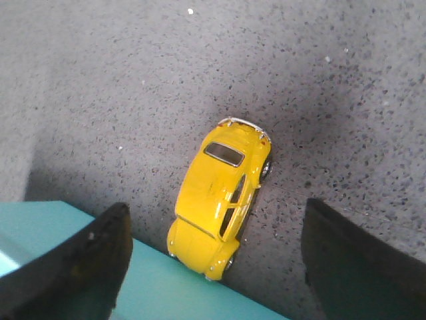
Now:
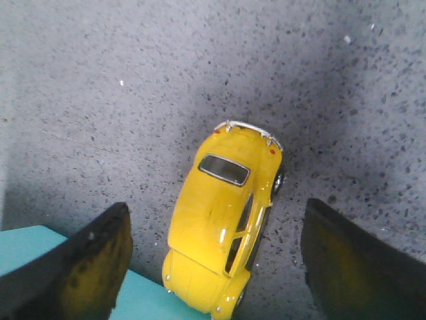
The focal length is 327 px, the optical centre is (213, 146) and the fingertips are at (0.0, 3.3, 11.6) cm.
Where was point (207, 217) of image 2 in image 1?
[208, 190]
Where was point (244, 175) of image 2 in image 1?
[239, 158]
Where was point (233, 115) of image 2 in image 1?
[234, 114]
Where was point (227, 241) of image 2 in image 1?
[222, 209]
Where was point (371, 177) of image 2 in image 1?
[338, 167]
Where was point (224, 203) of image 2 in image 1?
[222, 179]
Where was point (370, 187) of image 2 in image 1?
[337, 176]
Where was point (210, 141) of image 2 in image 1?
[214, 132]
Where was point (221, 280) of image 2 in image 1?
[215, 243]
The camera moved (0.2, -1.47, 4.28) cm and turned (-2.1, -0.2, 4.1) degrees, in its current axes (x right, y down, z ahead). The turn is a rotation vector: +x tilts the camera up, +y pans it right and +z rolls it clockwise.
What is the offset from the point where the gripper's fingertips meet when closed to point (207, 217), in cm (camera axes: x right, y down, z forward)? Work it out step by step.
Same point in image 1: (208, 190)
Lens distortion: small
Without the rotation = (208, 190) rotated by (2.1, 0.2, -4.1) degrees = (212, 178)
Shift in y = 178 - 217 = -39 px
Pixels from centre = 178 - 146 = 32 px
Depth = (focal length * move down - pixels from centre * move ahead) / shift = (327 * (-1.47) - 32 * 4.28) / (-39) = (-480.69 - 136.96) / (-39) = -617.65 / (-39) = 15.8 cm
Right of the camera = (x - centre x) * depth / focal length = (207 - 213) * 15.8 / 327 = -0.3 cm
Down from the camera = (y - centre y) * depth / focal length = (217 - 146) * 15.8 / 327 = 3.4 cm
Offset = (right, down, depth) - fingertips = (-0.3, 3.4, 15.8) - (0.0, 3.3, 11.6) = (-0.3, 0.1, 4.2) cm
If I closed now, would that point be between the fingertips? no
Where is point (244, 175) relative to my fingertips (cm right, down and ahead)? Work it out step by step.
Same point in image 1: (239, 158)
Lens distortion: small
Without the rotation = (239, 158) rotated by (2.1, 0.2, -4.1) degrees = (240, 144)
Shift in y = 144 - 175 = -31 px
Pixels from centre = 144 - 146 = -2 px
Depth = (focal length * move down - pixels from centre * move ahead) / shift = (327 * (-1.47) - (-2) * 4.28) / (-31) = (-480.69 - (-8.56)) / (-31) = -472.13 / (-31) = 15.2 cm
Right of the camera = (x - centre x) * depth / focal length = (244 - 213) * 15.2 / 327 = 1.4 cm
Down from the camera = (y - centre y) * depth / focal length = (175 - 146) * 15.2 / 327 = 1.3 cm
Offset = (right, down, depth) - fingertips = (1.4, 1.3, 15.2) - (0.0, 3.3, 11.6) = (1.4, -2.0, 3.6) cm
If I closed now, would that point be between the fingertips? no
